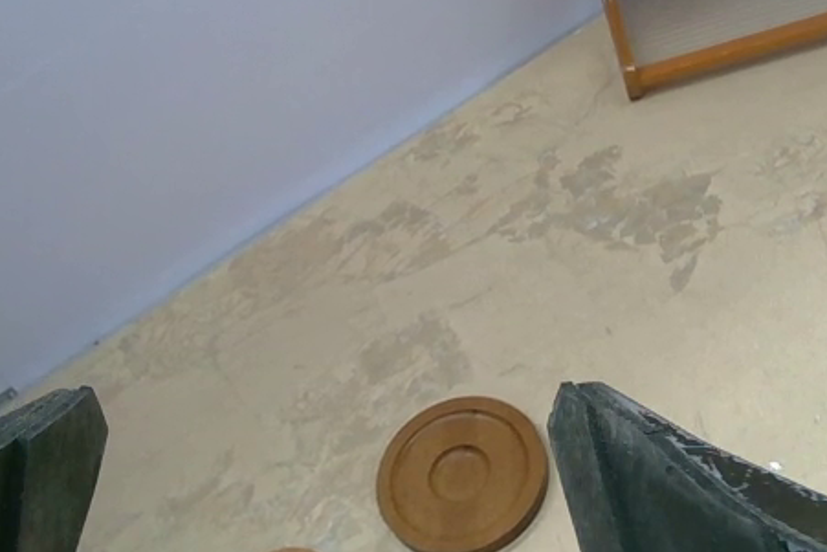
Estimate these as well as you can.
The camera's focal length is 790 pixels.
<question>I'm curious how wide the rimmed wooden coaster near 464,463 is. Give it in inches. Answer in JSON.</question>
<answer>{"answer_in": 4.2}</answer>
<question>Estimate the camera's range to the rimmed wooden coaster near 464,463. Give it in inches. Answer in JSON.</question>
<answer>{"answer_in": 19.5}</answer>
